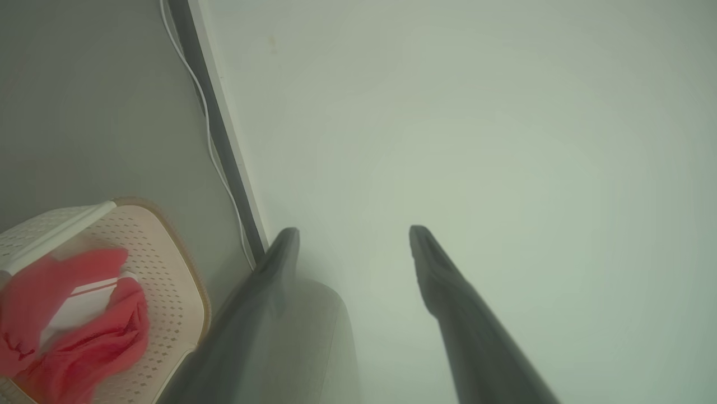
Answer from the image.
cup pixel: Cup not visible.
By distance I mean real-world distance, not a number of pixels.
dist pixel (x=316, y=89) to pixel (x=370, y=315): 76.3 centimeters.
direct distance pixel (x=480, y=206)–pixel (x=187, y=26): 78.7 centimeters.
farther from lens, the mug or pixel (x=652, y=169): Not found.
